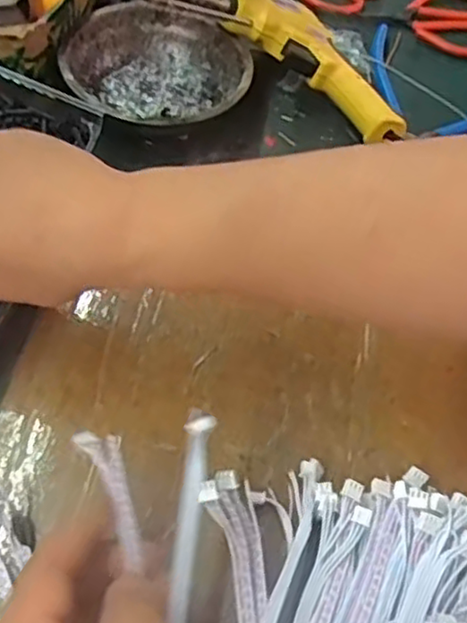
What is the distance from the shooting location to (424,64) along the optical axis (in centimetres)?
55.0

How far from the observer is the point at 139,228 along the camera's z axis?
0.966 ft

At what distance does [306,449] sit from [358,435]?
3.0 cm

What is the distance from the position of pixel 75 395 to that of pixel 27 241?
4.36 inches

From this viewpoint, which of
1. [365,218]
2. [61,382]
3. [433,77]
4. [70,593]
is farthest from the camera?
[433,77]

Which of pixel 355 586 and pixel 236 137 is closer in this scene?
pixel 355 586

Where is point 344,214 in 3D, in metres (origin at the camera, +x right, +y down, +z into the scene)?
(0.047, -0.041, 0.291)

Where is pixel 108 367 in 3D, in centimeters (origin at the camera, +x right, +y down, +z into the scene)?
(-6.9, 3.1, 38.1)

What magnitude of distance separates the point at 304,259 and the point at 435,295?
6.0cm

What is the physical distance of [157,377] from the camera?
0.380 metres

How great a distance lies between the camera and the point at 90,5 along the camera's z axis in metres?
0.492

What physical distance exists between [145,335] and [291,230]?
0.434 ft

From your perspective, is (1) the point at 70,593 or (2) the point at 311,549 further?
(2) the point at 311,549

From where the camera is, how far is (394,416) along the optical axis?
377mm

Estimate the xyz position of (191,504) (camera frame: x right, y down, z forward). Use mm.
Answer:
(-18, 83, 293)

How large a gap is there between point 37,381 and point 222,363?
0.103 meters

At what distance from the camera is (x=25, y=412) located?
366 millimetres

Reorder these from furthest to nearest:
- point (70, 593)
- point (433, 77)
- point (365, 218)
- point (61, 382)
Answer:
point (433, 77), point (61, 382), point (365, 218), point (70, 593)

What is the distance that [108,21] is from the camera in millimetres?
490

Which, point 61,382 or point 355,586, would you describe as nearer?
point 355,586

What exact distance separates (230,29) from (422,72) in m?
0.169

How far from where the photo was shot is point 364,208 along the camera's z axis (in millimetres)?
289

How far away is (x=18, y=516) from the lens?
33.3 cm
